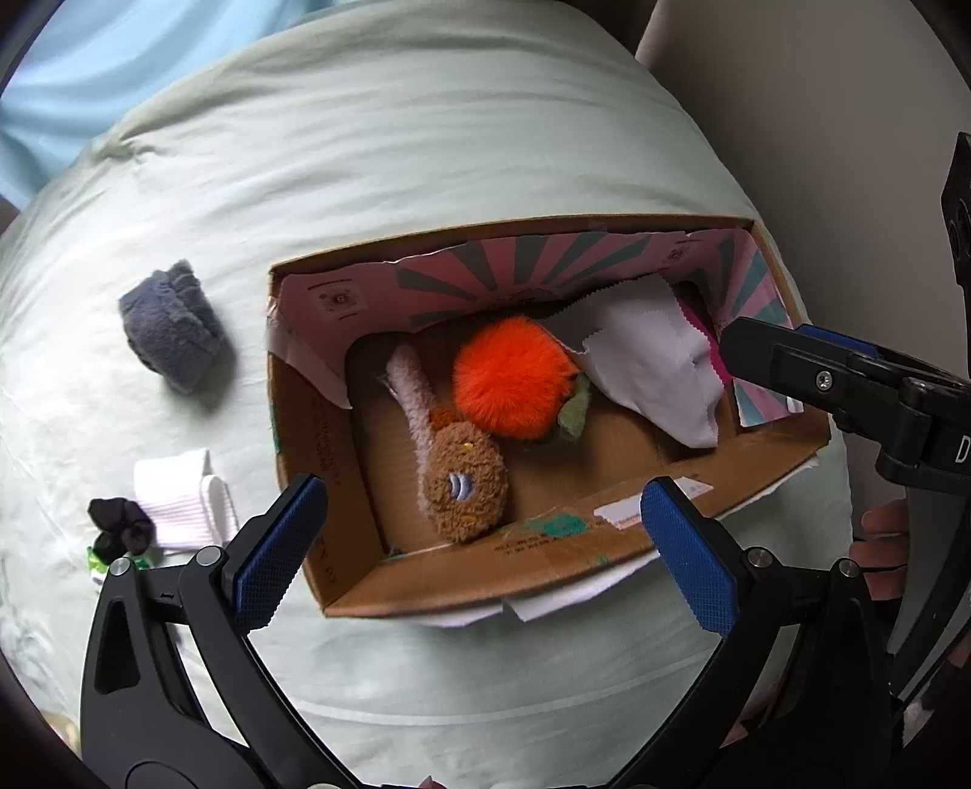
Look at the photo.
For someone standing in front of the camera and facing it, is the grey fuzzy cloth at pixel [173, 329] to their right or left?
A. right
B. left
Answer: A.
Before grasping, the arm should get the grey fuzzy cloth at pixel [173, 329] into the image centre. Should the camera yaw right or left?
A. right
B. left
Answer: B.
